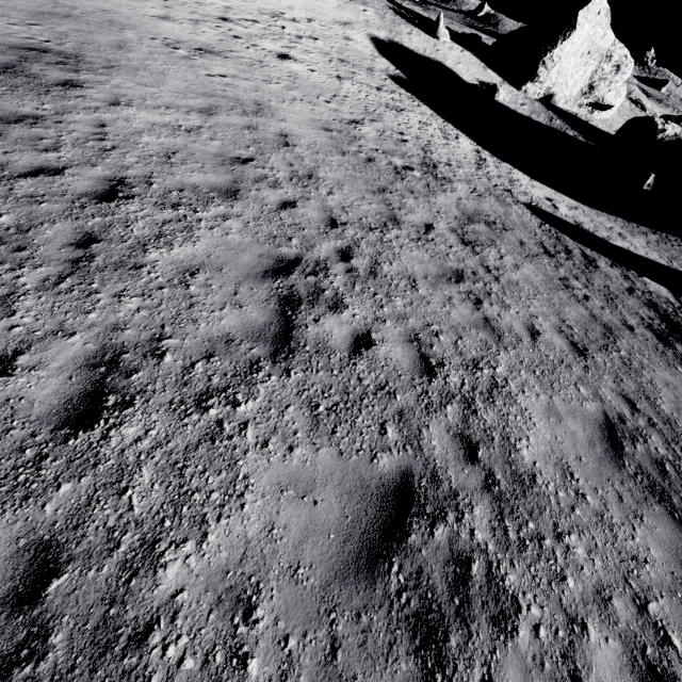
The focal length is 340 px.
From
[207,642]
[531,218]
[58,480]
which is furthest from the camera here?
[531,218]

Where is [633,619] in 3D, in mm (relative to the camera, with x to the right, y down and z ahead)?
(2811, 2678, 3277)

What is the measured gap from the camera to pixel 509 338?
21.3 feet

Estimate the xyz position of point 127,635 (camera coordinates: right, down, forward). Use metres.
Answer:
(-1.41, 1.95, 2.25)

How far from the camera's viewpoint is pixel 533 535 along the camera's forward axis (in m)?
3.61

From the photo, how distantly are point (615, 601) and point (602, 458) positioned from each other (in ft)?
6.56

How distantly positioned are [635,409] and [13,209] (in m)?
10.3

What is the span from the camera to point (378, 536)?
10.4 ft

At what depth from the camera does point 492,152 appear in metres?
21.8

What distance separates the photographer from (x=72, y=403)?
3203mm

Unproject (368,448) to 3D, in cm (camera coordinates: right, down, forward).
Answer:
(30, 120, 381)

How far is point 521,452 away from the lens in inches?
174

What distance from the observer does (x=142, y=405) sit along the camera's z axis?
11.1ft

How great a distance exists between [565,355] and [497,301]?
67.6 inches

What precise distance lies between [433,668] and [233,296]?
4493mm

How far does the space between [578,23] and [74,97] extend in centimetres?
3938

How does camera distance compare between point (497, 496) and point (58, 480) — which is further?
point (497, 496)

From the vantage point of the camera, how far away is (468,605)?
297 cm

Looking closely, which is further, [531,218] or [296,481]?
[531,218]

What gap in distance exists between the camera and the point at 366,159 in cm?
1159

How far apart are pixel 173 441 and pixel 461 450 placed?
127 inches

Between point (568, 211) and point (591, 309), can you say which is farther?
point (568, 211)

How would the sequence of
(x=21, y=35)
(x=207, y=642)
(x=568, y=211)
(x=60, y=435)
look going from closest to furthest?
(x=207, y=642) → (x=60, y=435) → (x=21, y=35) → (x=568, y=211)
